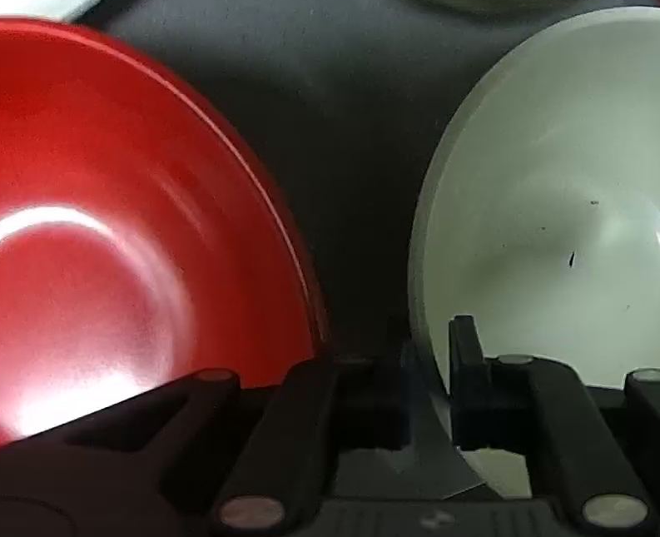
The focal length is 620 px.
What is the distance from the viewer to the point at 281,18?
21.0 centimetres

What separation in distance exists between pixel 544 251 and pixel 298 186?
0.086 meters

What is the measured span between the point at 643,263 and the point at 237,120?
0.149 metres

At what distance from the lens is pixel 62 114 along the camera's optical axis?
0.152 meters

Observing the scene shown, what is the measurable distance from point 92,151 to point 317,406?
0.109 m

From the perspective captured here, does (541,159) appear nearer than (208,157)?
No

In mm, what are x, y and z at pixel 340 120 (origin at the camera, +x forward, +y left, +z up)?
(213, -3, 52)

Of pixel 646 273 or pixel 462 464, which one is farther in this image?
pixel 462 464

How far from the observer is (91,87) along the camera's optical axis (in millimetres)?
141

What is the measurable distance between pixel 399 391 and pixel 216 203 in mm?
72

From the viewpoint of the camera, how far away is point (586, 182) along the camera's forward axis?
0.189 m

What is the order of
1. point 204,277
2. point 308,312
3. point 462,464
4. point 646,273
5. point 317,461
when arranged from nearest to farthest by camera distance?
point 317,461 < point 308,312 < point 204,277 < point 646,273 < point 462,464

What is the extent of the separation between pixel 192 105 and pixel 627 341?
0.159 m

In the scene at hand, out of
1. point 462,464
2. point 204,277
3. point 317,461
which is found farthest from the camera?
point 462,464

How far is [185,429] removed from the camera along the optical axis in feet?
0.273

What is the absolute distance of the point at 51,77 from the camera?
139 millimetres

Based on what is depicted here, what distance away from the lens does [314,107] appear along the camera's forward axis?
0.695ft

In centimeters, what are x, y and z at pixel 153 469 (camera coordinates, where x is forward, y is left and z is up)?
(7.2, 2.2, -2.5)

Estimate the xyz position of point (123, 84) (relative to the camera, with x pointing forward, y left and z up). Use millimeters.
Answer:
(136, 50, 41)

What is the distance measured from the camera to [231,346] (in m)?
0.172

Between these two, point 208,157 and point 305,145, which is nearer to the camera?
point 208,157

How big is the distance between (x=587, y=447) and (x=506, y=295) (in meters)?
0.125

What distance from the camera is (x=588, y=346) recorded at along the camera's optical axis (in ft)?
0.640
